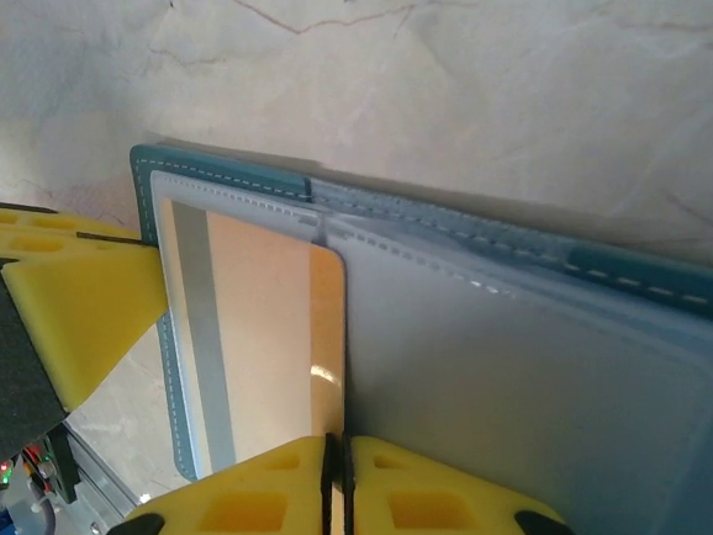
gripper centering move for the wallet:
27 mm to the right, 35 mm up
